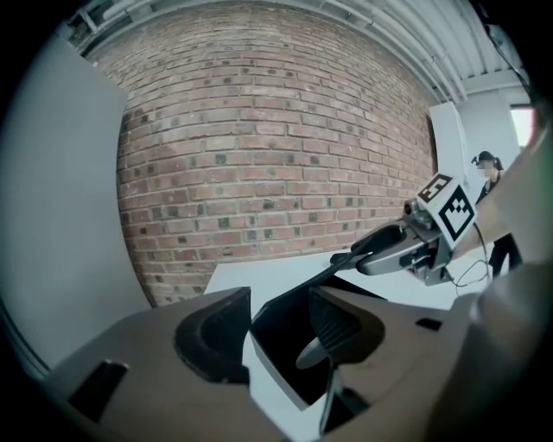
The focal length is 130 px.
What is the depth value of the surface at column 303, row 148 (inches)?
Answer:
It's about 19 inches away.
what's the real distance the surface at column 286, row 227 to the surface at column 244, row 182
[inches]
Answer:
Estimated: 9 inches.
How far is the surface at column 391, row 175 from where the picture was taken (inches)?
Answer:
23 inches from the camera.
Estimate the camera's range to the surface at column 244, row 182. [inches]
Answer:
It's about 18 inches away.
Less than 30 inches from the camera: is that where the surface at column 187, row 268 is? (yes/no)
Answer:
Yes.
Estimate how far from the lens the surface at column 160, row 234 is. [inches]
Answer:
I'd estimate 17 inches.
